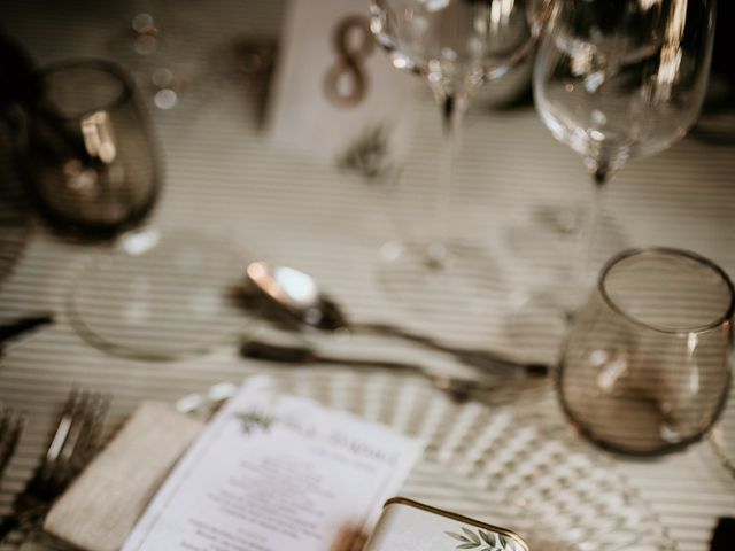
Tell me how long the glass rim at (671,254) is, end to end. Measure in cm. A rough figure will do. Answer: 6
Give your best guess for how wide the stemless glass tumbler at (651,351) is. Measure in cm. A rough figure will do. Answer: 10
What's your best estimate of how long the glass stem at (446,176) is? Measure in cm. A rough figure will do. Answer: 10
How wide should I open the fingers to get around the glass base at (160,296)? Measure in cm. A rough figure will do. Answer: 9
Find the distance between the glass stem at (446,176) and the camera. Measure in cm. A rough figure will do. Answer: 66
